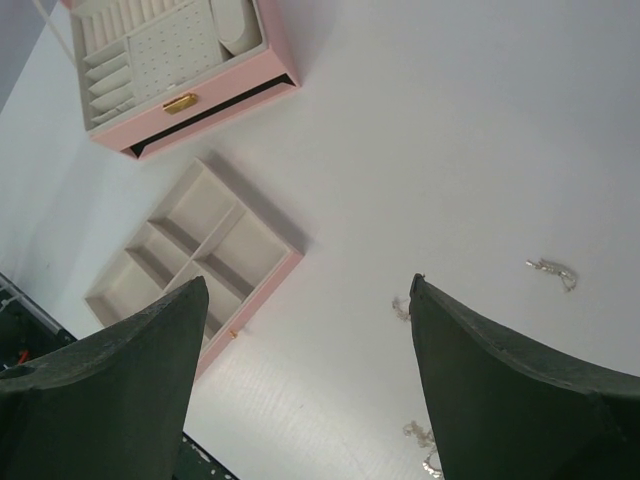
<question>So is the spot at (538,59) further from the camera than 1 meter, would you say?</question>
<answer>no</answer>
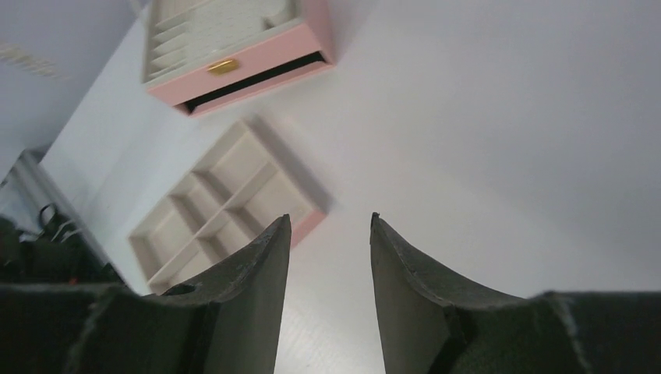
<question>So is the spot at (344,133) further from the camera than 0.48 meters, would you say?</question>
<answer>no</answer>
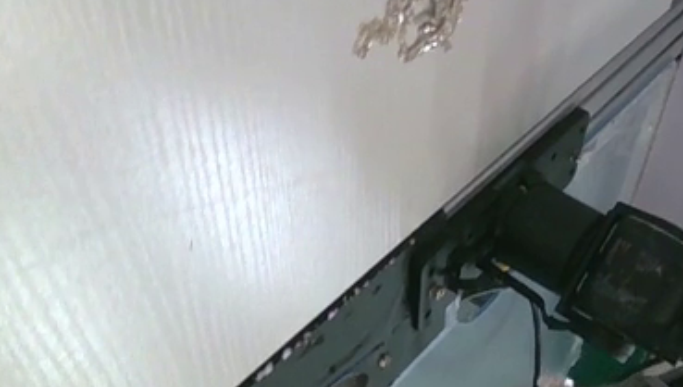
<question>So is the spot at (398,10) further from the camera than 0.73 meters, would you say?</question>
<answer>no</answer>
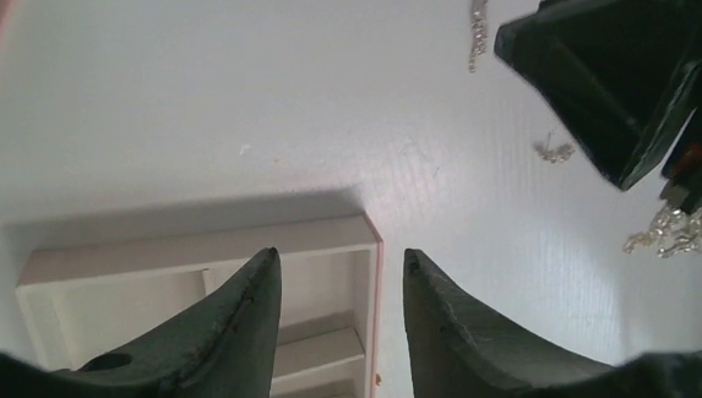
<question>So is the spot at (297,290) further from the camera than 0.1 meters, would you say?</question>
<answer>yes</answer>
